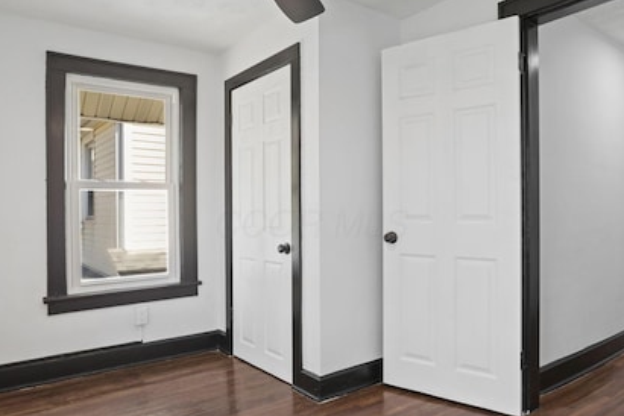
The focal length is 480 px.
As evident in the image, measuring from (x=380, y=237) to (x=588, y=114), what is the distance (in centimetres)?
178

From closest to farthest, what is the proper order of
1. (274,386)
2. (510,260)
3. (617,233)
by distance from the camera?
(510,260) < (274,386) < (617,233)

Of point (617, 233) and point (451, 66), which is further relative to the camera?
point (617, 233)

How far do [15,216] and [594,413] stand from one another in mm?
3770

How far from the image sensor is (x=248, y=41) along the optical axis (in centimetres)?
369

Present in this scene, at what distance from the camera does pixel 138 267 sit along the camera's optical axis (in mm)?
3817

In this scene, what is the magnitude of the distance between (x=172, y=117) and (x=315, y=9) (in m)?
2.00

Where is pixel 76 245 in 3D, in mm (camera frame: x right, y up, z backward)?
(-1703, -271, -3444)

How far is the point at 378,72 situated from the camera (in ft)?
10.7

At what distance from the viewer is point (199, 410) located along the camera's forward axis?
109 inches

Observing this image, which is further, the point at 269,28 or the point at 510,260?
the point at 269,28

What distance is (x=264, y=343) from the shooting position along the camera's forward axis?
11.4 feet

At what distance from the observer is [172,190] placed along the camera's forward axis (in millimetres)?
3938

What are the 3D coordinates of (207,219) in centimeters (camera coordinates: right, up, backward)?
(-89, -10, -408)

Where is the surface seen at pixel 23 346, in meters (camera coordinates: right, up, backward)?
(-1.95, -0.94, -3.19)

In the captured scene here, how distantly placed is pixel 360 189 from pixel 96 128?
81.2 inches

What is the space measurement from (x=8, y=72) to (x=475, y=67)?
9.78 ft

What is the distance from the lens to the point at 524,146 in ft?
8.60

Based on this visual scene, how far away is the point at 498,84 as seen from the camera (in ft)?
8.74

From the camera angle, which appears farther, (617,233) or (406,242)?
(617,233)

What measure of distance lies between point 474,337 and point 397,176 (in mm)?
1080

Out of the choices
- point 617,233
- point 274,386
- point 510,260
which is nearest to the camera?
point 510,260

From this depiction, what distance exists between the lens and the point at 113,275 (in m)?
3.68
